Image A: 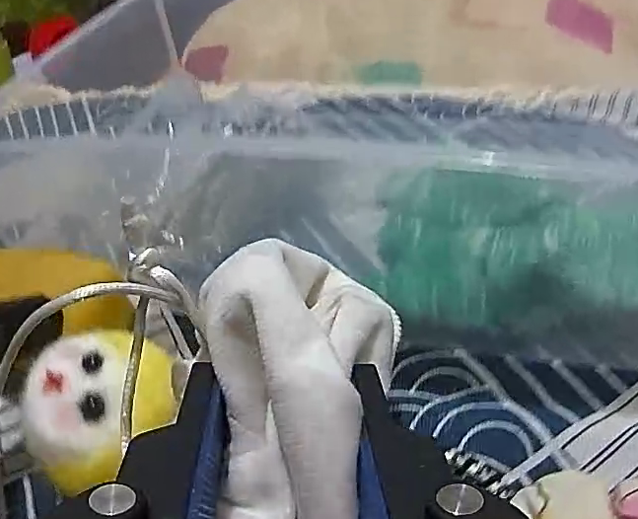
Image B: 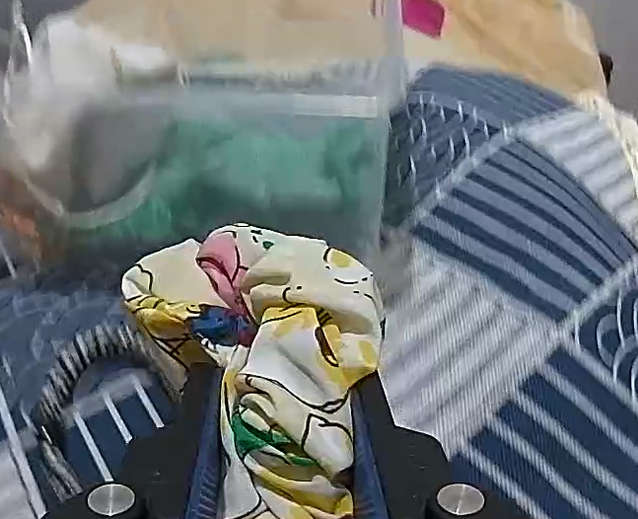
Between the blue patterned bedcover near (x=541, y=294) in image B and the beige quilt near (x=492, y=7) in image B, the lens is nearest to the blue patterned bedcover.
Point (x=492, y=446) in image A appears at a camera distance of 15.3 centimeters.
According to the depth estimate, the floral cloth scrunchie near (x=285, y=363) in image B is 11.5 centimeters from the camera.
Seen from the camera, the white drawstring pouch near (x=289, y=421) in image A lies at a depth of 9.8 centimeters.
